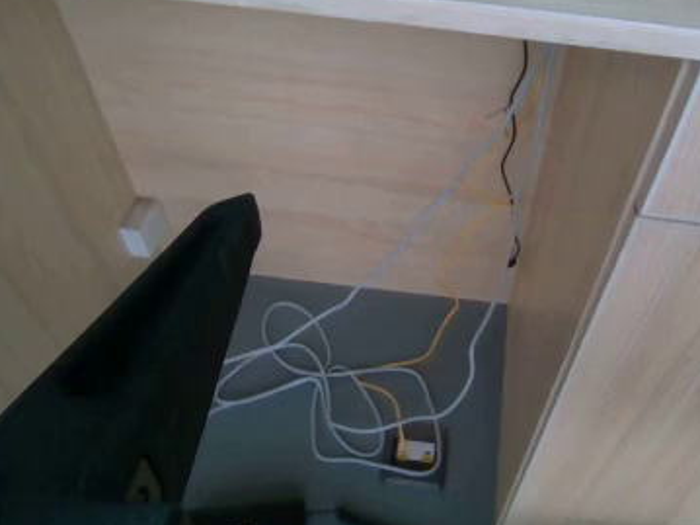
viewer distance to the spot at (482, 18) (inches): 13.6
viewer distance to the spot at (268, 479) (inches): 47.0
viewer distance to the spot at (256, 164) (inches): 46.3
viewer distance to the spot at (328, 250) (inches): 52.2
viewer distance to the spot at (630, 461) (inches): 29.6
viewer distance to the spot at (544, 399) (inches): 28.2
